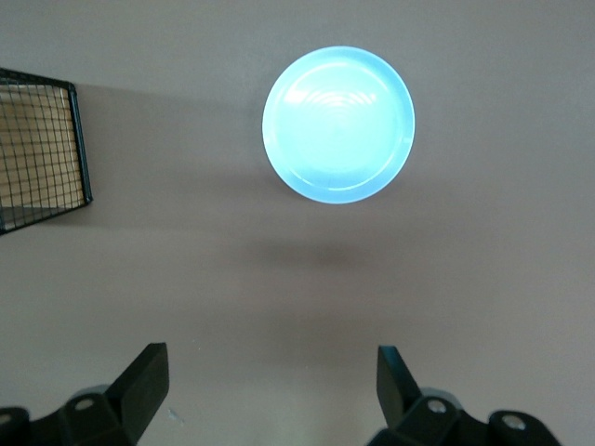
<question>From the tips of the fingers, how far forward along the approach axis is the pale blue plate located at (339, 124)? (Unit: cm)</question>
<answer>30.4 centimeters</answer>
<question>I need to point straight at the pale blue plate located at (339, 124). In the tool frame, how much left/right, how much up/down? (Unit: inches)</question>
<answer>Right by 2.5 inches; up by 5.9 inches</answer>
